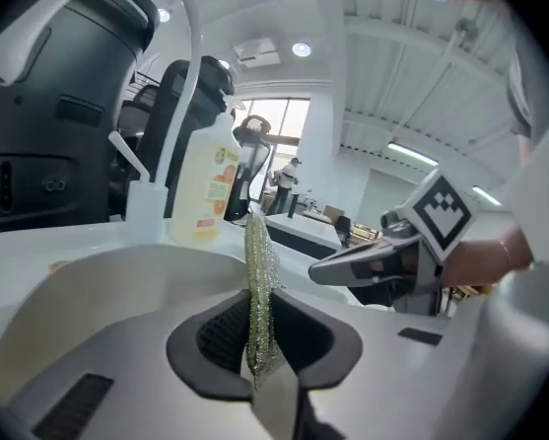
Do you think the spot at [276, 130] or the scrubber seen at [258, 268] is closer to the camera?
the scrubber seen at [258, 268]
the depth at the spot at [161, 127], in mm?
about 409 mm
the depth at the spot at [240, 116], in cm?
about 547.1 cm
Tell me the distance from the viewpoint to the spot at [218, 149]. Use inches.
about 9.0 in
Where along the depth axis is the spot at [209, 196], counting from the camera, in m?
about 0.250 m
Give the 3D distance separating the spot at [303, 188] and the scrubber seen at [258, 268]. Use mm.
about 4724 mm
